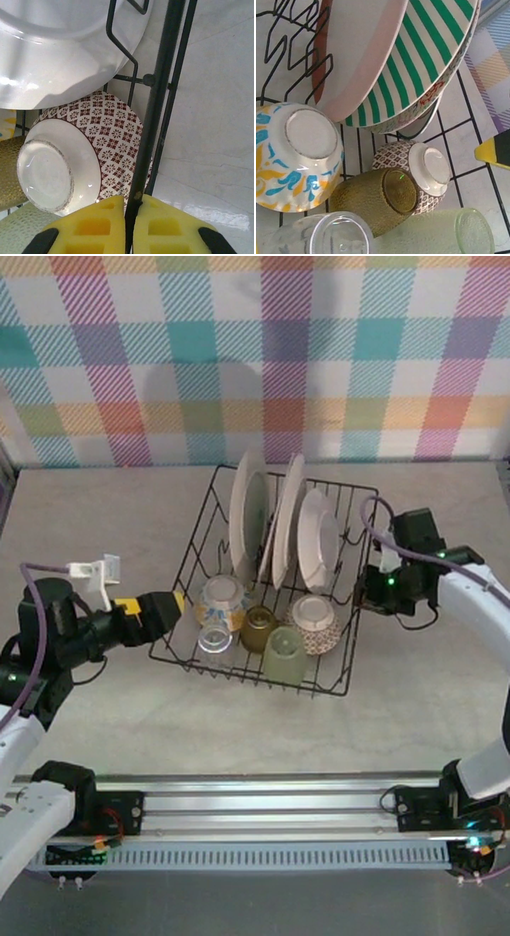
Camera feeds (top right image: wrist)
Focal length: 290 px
horizontal and vertical end effector correction for the pale-green cup near (437, 247) (cm) = right: 3.8, down: 14.3
L/R of the amber cup near (376, 201) w.r.t. gripper = left
TCP to the blue-and-yellow bowl near (285, 149) along tool axis (cm) = 14.9
